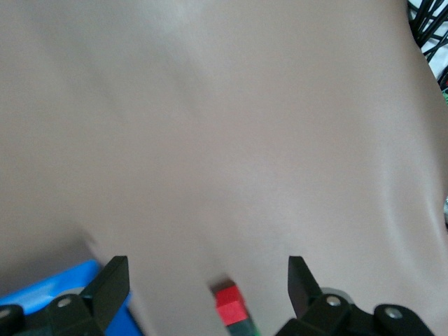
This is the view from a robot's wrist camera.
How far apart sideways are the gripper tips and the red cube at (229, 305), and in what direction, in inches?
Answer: Right 0.6 in
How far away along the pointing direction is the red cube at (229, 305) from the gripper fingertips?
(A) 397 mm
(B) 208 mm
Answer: (B)
